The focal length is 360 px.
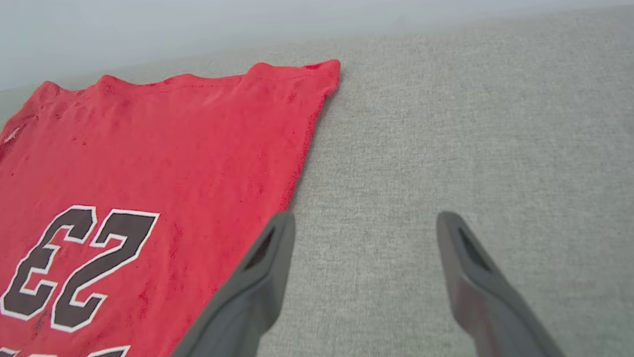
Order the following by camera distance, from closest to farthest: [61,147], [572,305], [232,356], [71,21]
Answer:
[232,356], [572,305], [61,147], [71,21]

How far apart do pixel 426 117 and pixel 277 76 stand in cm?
13.4

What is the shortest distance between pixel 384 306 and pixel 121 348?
0.150 metres

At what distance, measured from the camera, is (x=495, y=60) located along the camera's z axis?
0.262 m

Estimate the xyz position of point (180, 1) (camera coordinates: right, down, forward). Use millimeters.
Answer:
(-187, -243, 531)

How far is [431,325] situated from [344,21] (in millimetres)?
444

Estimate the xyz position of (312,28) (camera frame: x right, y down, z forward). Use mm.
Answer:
(-5, -211, 523)

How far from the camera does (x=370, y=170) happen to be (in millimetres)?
227

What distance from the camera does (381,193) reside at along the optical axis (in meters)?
0.215

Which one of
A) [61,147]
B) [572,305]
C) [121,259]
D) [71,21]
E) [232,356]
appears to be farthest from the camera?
[71,21]

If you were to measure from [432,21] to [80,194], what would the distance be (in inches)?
17.40

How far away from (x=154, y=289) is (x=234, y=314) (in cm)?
17.3

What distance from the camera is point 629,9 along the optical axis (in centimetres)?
27.5

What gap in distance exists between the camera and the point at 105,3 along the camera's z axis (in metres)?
0.557

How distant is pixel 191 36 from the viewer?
57.4cm

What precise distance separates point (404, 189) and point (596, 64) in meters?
0.171

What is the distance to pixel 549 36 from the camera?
0.877 ft

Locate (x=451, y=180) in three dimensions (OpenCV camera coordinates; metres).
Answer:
(0.080, 0.001, 0.207)

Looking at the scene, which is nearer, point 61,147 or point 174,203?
point 174,203

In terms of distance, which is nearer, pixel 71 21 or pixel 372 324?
pixel 372 324

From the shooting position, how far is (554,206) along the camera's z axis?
0.181 meters

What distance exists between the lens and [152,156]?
0.973ft

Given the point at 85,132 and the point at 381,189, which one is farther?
the point at 85,132
